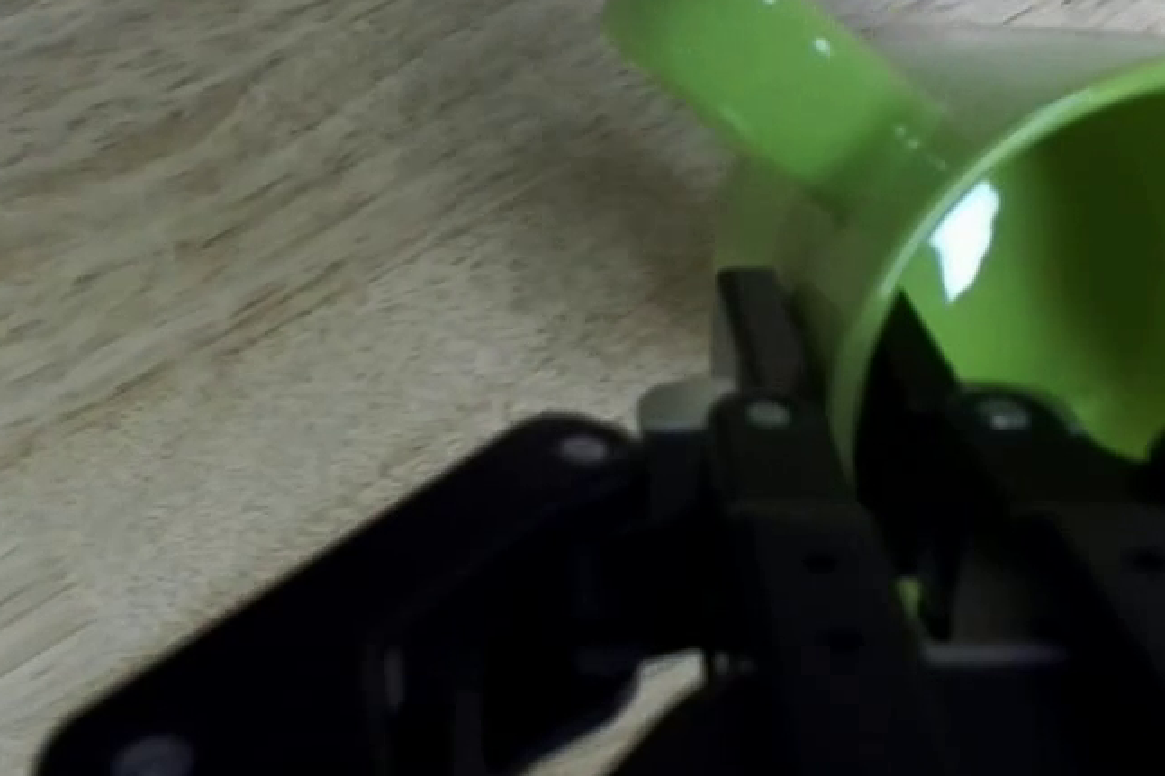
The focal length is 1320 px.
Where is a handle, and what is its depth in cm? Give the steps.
Position in the image: (735, 31)
Opposite edges: (714, 127), (815, 2)
Size in the image = sqrt((815 - 714)^2 + (127 - 2)^2) = 161 px
Real size ≈ 2.1 cm
Depth = focal length * real size / size in the image = 1320 * 2.1 / 161 = 17.2 cm
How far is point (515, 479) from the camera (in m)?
0.116
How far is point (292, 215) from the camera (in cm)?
28.7
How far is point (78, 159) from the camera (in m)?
0.287
